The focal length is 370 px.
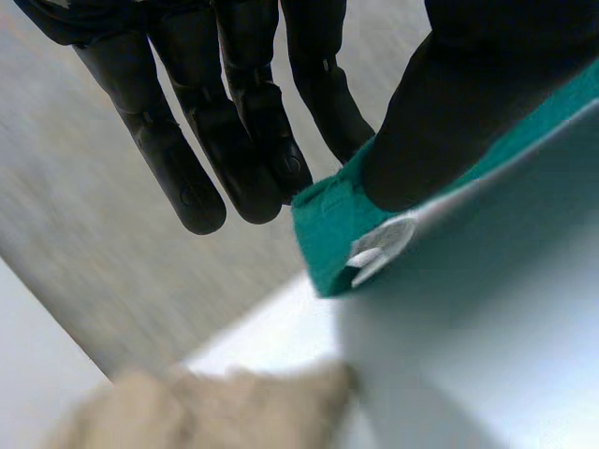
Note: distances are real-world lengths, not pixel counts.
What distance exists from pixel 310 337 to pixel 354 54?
1.587 feet

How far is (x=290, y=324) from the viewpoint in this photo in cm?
49.6

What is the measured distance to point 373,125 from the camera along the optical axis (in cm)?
65.3

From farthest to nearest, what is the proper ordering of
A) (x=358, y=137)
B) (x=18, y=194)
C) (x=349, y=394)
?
(x=18, y=194) → (x=349, y=394) → (x=358, y=137)

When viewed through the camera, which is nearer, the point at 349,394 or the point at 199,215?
the point at 199,215

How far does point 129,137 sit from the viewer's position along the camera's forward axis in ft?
1.898

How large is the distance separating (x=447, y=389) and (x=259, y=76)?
206mm

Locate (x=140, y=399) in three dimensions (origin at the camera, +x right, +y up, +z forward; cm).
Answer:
(-16.4, -17.7, 37.5)

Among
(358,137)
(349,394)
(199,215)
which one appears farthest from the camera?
(349,394)

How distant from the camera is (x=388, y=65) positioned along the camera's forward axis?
64.5 centimetres

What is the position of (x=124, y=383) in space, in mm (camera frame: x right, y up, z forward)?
(-197, -175, 407)

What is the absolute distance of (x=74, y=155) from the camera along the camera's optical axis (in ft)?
1.867

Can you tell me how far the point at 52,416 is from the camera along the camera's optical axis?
450 millimetres

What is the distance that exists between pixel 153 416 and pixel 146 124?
1.061 ft

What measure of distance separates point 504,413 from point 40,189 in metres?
0.653

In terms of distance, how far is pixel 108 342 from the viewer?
23.77 inches

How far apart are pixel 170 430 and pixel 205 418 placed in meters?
0.033

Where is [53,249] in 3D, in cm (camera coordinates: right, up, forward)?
(-39.0, -3.4, 57.7)

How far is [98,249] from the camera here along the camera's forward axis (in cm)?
58.9

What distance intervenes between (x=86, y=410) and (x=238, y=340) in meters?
0.220

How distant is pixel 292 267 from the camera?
642 mm

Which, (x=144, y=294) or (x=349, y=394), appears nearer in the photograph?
(x=349, y=394)
